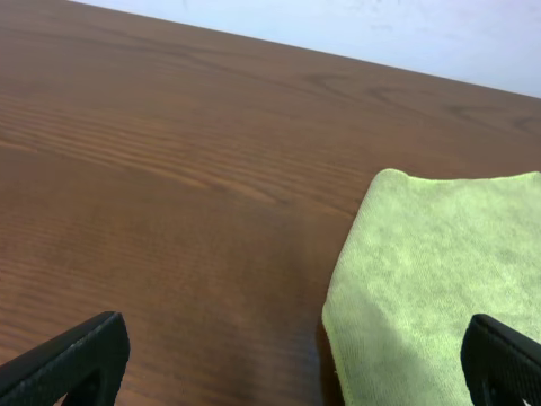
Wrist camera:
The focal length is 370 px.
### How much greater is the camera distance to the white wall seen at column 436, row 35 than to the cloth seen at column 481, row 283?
Approximately 248 mm

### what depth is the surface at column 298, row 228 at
Approximately 305 mm

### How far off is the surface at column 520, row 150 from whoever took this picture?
Approximately 430 mm

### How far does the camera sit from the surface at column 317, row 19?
Approximately 545 mm

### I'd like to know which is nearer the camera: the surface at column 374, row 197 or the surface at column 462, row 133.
The surface at column 374, row 197

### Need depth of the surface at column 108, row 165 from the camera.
Approximately 333 mm

